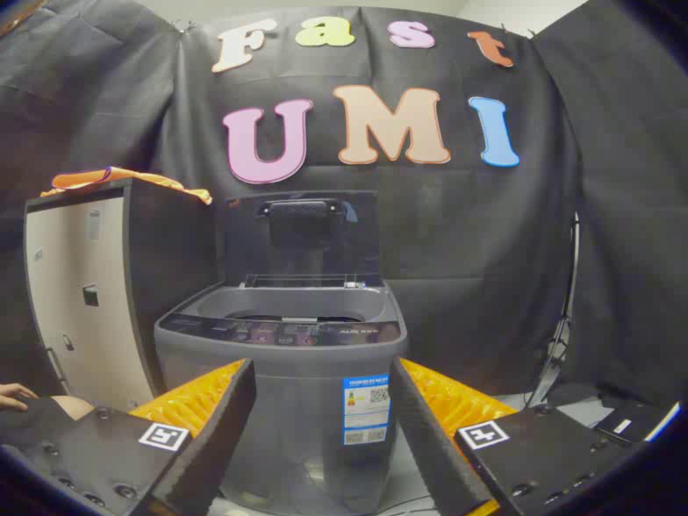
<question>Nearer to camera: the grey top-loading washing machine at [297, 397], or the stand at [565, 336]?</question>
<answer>grey top-loading washing machine</answer>
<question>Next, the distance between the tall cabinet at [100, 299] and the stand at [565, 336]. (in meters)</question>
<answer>1.399</answer>
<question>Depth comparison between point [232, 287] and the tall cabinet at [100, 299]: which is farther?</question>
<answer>point [232, 287]</answer>
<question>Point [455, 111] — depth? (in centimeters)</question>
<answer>73.4</answer>
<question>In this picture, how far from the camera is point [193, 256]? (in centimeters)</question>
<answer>51.4</answer>
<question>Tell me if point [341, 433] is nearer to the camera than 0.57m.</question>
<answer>Yes</answer>
